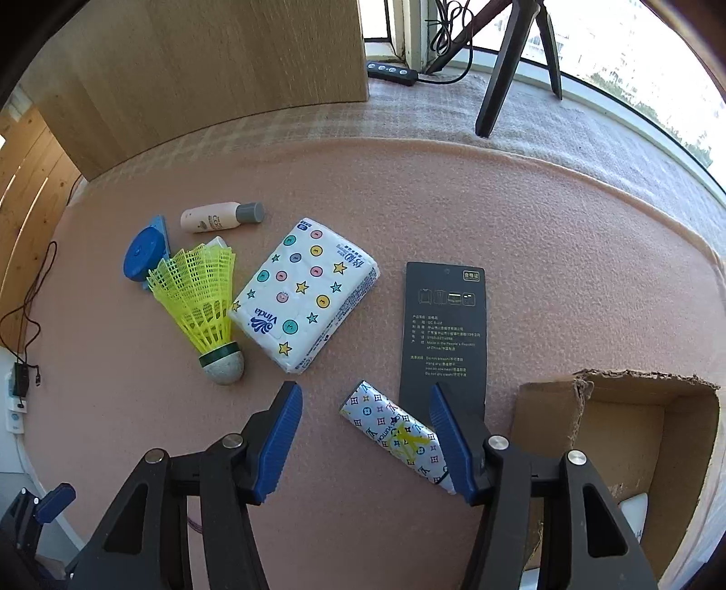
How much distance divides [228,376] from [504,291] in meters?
0.173

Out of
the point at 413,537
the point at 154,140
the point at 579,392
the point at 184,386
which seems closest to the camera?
the point at 579,392

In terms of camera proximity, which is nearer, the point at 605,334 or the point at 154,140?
the point at 605,334

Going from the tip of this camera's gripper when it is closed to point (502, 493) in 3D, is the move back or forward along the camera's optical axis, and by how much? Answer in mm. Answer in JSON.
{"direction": "back", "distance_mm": 75}

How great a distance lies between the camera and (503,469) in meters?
0.062

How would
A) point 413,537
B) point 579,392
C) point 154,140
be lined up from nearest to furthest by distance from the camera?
point 579,392
point 413,537
point 154,140

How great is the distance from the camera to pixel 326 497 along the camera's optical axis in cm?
13.8

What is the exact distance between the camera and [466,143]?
19.2 centimetres

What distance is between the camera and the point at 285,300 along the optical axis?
141 millimetres

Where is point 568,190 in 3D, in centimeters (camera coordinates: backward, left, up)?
(-17.2, -17.1, 10.5)

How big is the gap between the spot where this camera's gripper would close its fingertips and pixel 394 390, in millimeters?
28

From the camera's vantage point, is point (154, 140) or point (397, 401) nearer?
point (397, 401)

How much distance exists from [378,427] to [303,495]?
66 millimetres

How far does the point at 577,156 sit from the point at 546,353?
0.212 meters

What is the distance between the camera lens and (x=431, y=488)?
0.134m

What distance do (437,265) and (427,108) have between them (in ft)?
0.579

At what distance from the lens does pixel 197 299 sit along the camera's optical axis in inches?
5.37

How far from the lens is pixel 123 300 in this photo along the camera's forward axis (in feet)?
0.634

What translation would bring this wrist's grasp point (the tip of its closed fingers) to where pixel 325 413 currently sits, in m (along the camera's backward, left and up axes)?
(-0.023, 0.023, -0.019)

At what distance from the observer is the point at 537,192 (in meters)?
0.174

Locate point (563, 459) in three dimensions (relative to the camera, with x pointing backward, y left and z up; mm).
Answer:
(-62, -61, -45)

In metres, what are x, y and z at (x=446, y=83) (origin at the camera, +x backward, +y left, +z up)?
(-0.221, -0.091, 0.256)

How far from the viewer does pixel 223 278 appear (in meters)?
0.152

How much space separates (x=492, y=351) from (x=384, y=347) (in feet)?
0.210

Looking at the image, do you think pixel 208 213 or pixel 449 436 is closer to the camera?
pixel 449 436

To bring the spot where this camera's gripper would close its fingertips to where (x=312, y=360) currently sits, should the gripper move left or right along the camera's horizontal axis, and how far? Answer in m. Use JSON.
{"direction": "left", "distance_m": 0.030}
